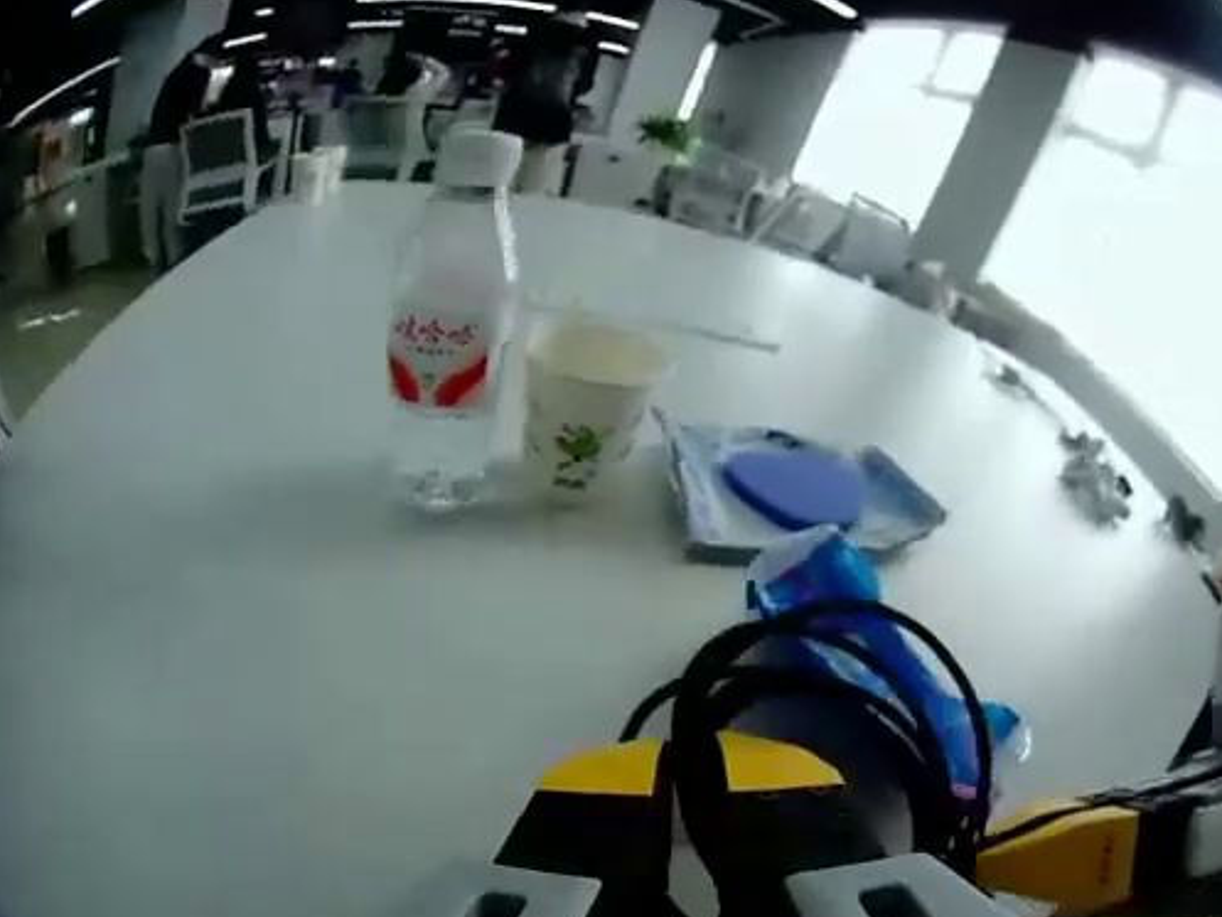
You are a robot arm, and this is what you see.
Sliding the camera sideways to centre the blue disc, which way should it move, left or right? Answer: right
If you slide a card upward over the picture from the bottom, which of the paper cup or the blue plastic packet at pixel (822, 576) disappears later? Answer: the paper cup
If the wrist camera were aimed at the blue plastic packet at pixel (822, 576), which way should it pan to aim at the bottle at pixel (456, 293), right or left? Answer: left
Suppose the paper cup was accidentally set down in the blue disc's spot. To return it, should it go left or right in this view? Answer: left
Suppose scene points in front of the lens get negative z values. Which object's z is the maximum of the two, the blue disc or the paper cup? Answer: the paper cup
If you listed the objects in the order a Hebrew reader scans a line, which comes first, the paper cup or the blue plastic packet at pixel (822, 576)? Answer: the blue plastic packet
